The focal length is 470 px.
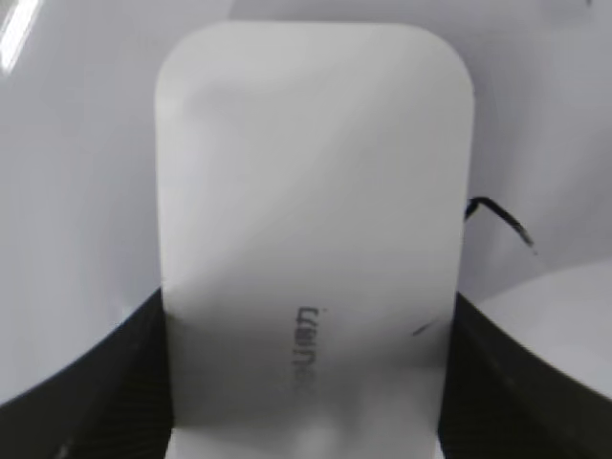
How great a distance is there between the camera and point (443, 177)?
91mm

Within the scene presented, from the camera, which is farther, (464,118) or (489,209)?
(489,209)

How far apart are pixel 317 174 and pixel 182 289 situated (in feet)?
0.121

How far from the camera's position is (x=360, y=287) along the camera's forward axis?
0.313 ft

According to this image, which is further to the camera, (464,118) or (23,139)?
(23,139)

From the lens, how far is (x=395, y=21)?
0.364ft

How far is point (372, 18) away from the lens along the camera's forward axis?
111mm

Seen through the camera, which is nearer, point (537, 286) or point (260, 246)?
point (260, 246)

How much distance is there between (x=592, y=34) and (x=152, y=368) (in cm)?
12.3

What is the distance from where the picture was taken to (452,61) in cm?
8.7

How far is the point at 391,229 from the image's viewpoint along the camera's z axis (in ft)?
0.305

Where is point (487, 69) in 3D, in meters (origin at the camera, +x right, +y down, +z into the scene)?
(0.043, -0.034, 0.114)

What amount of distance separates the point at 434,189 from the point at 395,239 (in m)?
0.012

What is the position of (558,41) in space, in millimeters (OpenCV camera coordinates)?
(59, -40, 112)

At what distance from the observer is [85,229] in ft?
0.424

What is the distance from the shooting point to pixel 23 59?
0.116 meters

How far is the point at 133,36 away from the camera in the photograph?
113mm

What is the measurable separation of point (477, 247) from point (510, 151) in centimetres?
2.7

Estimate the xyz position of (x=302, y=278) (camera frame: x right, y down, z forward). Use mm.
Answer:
(-1, 14, 95)

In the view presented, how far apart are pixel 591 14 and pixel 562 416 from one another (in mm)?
92

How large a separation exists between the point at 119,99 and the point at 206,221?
4.7cm
